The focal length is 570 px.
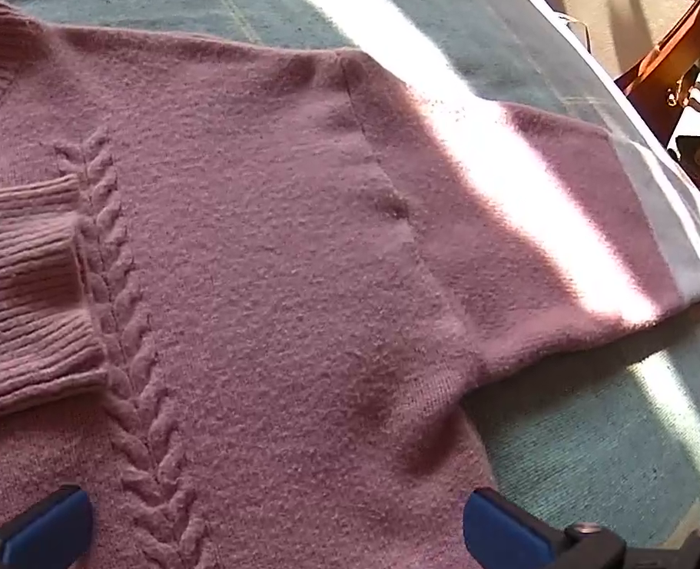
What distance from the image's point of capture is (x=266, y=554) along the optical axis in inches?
5.86

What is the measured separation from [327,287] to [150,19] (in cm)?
16.5

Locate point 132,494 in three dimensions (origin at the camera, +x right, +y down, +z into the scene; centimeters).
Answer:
(-5.9, 5.7, 14.1)

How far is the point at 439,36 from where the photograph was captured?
1.061ft

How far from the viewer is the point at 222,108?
0.729 feet

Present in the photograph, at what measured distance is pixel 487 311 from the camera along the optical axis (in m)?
0.224

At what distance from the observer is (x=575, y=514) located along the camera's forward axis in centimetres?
20.3

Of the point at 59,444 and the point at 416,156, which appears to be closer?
the point at 59,444

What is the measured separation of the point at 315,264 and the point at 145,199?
64 mm

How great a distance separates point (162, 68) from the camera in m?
0.222

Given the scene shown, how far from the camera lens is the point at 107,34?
0.712 ft

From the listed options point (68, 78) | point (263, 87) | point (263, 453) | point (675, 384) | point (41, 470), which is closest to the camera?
point (41, 470)

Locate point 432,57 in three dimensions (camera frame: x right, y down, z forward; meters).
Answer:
(0.050, -0.130, 0.309)

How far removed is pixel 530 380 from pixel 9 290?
19.3 cm

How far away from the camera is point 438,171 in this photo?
0.253 meters

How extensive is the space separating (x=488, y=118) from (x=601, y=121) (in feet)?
0.403

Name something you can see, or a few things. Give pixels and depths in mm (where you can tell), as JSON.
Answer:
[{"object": "pink cable-knit sweater", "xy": [255, 269]}, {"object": "bed", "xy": [631, 446], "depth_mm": 233}]

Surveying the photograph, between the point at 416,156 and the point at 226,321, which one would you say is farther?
the point at 416,156
